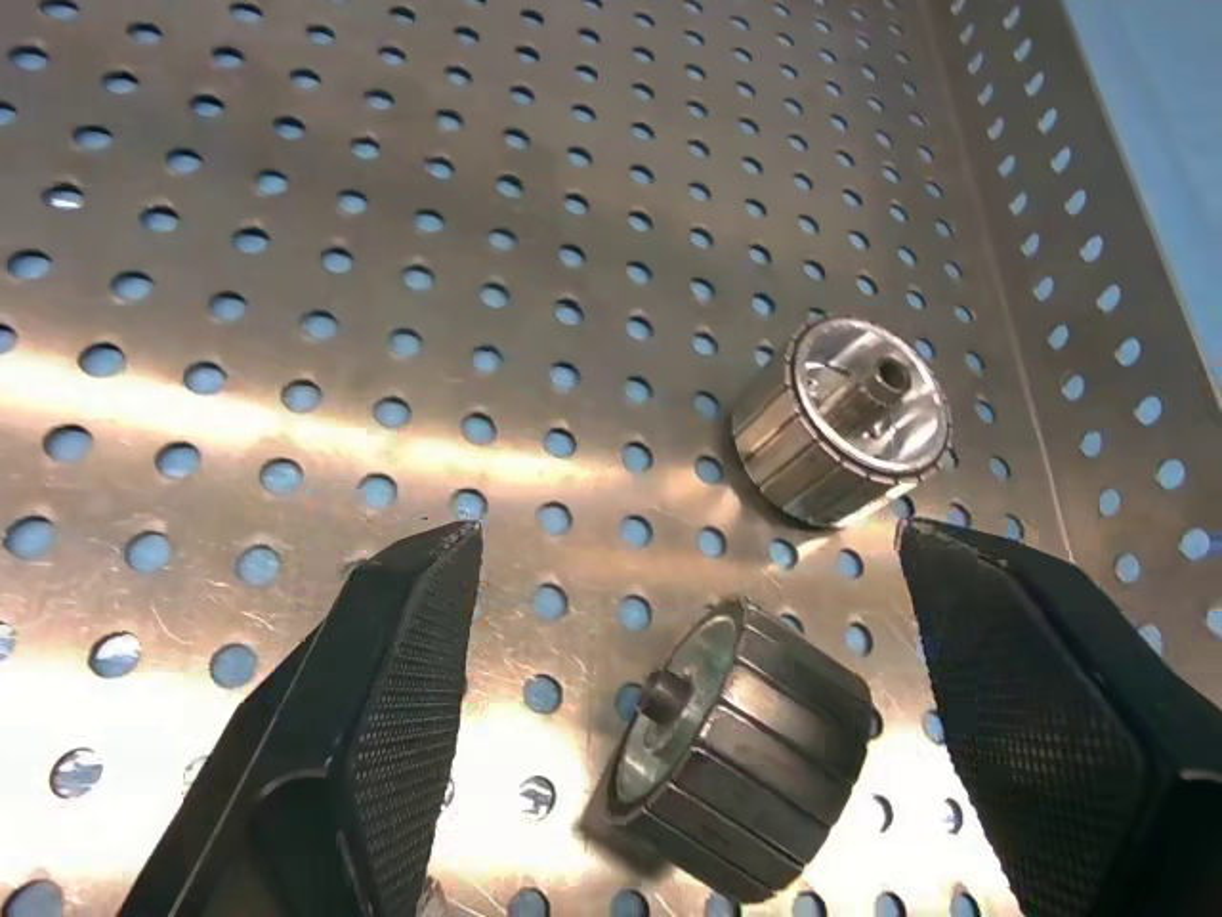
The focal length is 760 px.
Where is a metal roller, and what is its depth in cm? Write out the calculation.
Location: (842, 421)
Edge pixels: (758, 484), (919, 359)
Apparent span = √((919 − 758)² + (484 − 359)²) = 204 px
Real span ≈ 4.4 cm
Depth = focal length × real span / apparent span = 760 × 4.4 / 204 = 16.4 cm
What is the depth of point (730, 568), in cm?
16.4
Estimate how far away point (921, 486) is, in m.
0.194
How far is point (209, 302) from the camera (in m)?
0.153
